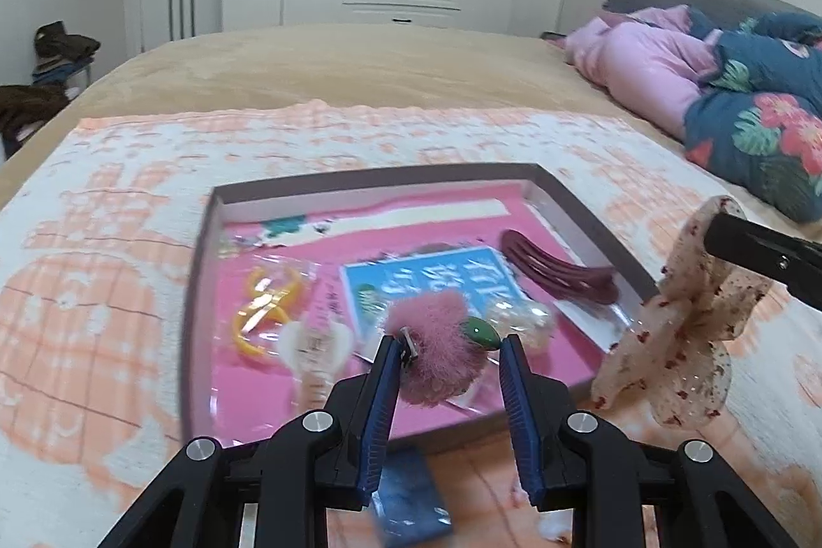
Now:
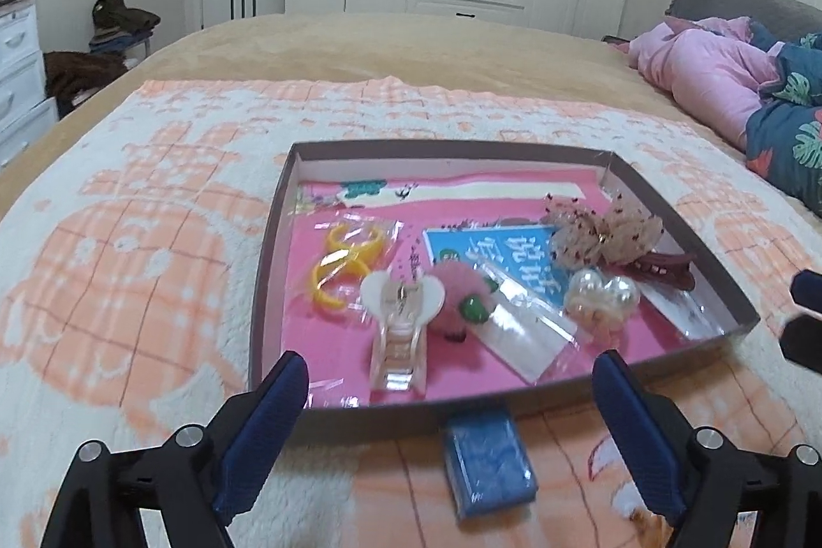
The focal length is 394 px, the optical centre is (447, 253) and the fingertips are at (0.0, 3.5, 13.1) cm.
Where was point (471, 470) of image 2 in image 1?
[387, 510]
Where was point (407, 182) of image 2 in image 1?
[327, 215]
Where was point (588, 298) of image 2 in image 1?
[504, 324]
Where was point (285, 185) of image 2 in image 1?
[207, 232]
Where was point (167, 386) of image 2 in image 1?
[117, 441]
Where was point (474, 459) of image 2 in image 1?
[390, 499]
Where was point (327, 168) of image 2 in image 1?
[248, 209]
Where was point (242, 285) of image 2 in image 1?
[174, 337]
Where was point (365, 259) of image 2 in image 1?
[284, 304]
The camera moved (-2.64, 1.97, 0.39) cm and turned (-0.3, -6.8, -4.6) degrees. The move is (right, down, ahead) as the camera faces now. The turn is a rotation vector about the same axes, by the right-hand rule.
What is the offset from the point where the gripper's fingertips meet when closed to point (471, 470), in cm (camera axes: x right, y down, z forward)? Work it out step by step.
In image 1: (387, 510)
Lens distortion: too large to triangulate
Depth ≈ 13.6 cm
Right of the camera ≈ 0.9 cm
Down from the camera ≈ 8.4 cm
From the fingertips = (right, down, depth) - fingertips = (0.9, 8.4, 13.6) - (0.0, 3.5, 13.1) = (0.9, 4.9, 0.5) cm
Is that point where the fingertips would close? no
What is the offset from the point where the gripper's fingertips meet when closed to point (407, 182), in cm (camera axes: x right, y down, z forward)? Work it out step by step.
In image 1: (327, 215)
Lens distortion: too large to triangulate
Depth ≈ 32.9 cm
Right of the camera ≈ -3.3 cm
Down from the camera ≈ -6.1 cm
From the fingertips = (right, down, depth) - fingertips = (-3.3, -6.1, 32.9) - (0.0, 3.5, 13.1) = (-3.3, -9.6, 19.8) cm
Is that point where the fingertips would close? no
